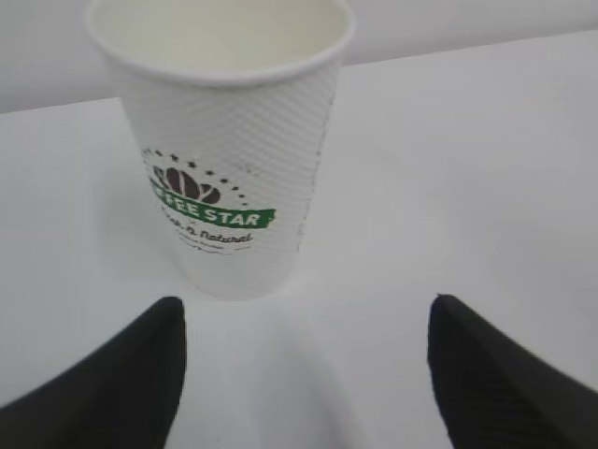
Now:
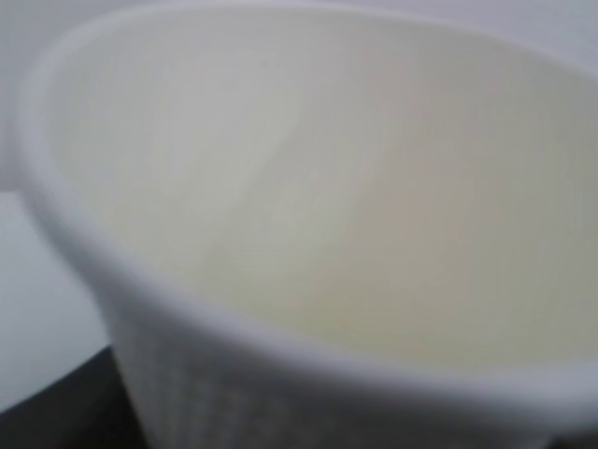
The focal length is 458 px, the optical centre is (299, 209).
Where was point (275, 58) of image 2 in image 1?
out of view
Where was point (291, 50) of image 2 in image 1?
out of view
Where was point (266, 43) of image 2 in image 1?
out of view
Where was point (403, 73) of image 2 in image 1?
out of view
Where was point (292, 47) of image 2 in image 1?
out of view
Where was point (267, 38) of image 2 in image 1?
out of view
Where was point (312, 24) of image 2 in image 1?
out of view
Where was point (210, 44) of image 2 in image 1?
out of view
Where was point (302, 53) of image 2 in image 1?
out of view
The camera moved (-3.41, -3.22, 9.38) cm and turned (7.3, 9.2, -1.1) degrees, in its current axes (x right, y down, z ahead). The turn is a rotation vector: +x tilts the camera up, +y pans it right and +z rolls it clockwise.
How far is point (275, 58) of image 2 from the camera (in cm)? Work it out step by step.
Same point in image 1: out of view, so can't triangulate
Depth by eye ≈ 9.4 cm
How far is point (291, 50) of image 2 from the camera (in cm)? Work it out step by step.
Same point in image 1: out of view, so can't triangulate
Depth by eye ≈ 9.4 cm
